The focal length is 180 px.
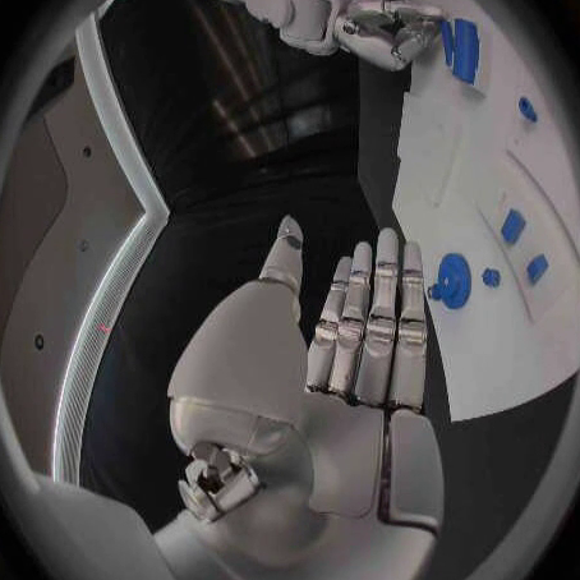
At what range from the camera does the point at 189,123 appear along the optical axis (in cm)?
93.3

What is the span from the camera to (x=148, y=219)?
126.1 cm

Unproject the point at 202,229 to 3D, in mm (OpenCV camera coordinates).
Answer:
(-639, -355, 1138)

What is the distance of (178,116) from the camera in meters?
0.898

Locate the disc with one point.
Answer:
[452, 281]

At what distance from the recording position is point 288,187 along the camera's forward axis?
1.103 metres

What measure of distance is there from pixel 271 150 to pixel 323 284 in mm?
848

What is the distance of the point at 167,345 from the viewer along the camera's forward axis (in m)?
0.749

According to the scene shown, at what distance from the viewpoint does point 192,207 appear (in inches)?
54.35

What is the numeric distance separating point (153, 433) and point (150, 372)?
0.268 m

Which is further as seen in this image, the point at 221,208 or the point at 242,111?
the point at 221,208

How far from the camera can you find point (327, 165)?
1.017 m

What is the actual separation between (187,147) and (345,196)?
124.6cm

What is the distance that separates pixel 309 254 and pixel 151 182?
1701 mm

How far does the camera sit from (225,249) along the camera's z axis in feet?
3.138

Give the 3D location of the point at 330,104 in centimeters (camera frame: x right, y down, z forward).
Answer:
(23.2, -86.6, 76.8)

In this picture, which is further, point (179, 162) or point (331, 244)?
point (179, 162)
